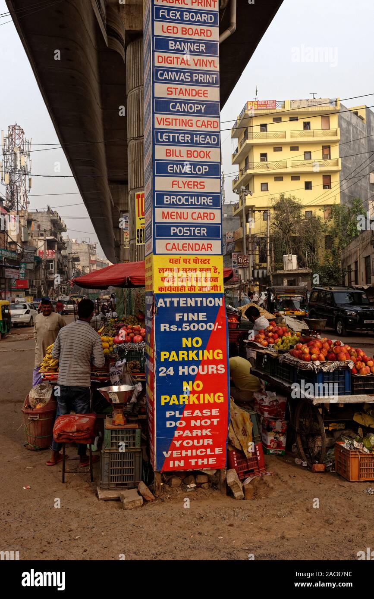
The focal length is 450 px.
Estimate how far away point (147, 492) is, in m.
4.88
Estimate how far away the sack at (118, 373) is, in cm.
673.4
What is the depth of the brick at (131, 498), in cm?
475.8
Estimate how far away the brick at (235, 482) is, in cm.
502.0
